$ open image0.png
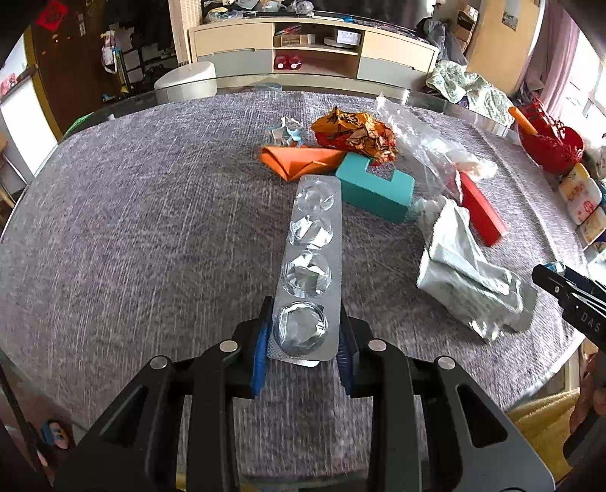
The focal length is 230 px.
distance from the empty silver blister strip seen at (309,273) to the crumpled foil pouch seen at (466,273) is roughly 0.096 m
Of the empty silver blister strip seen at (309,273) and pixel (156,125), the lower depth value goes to the empty silver blister strip seen at (309,273).
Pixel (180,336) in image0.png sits 0.115 m from the camera.
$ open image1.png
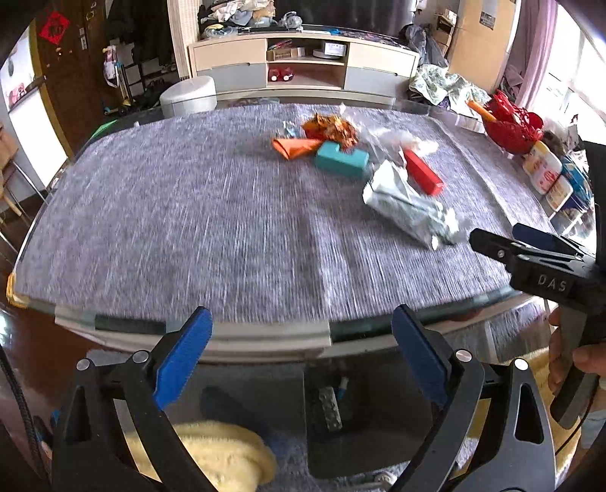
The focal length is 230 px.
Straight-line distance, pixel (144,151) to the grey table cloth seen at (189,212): 0.206 m.
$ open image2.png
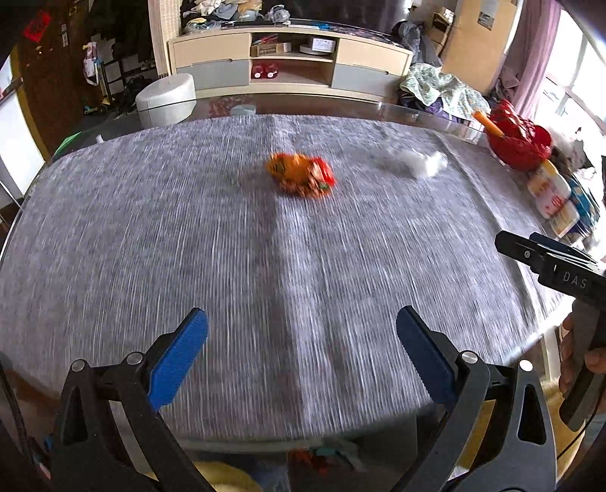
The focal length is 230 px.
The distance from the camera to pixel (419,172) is 0.269 m.
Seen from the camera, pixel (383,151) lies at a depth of 0.309 m.
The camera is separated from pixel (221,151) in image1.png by 0.299 m.
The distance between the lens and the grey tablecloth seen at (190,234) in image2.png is 0.200 m.
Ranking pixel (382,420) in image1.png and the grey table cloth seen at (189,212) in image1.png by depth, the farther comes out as pixel (382,420) in image1.png.
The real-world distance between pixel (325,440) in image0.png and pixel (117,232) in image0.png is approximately 0.208 m.
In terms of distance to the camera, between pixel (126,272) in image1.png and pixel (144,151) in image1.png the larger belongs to pixel (144,151) in image1.png.
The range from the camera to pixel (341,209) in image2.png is 0.234 m.
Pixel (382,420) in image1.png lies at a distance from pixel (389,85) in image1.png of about 1.758 m.
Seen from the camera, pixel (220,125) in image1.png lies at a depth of 0.347 m.
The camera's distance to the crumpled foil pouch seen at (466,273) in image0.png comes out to 0.115 m.
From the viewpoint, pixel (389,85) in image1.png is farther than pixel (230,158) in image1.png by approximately 0.960 m.
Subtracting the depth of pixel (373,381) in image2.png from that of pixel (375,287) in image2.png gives 0.044 m.
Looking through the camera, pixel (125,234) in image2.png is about 0.190 m away.
